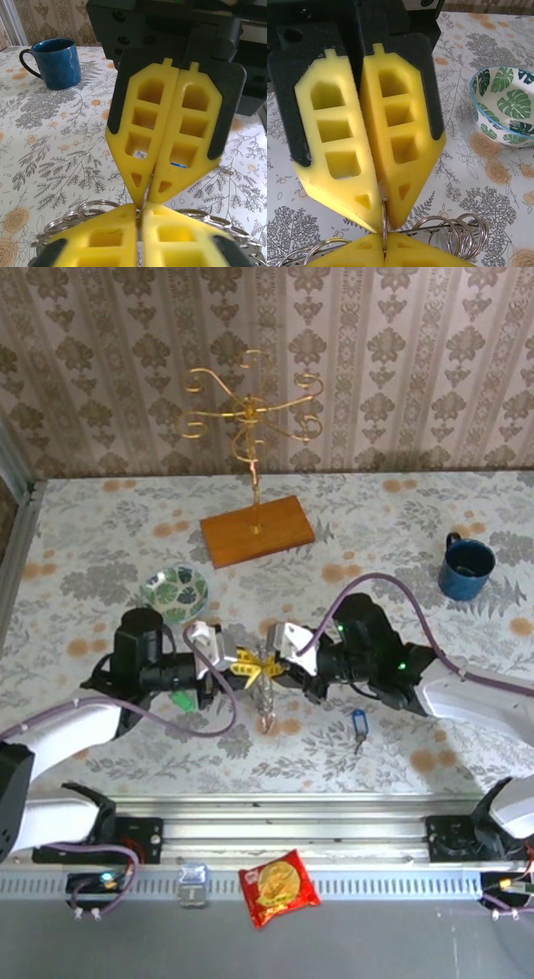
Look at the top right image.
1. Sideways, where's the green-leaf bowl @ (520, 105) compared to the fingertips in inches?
About 7.4in right.
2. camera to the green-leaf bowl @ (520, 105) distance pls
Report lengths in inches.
Around 13.2in.
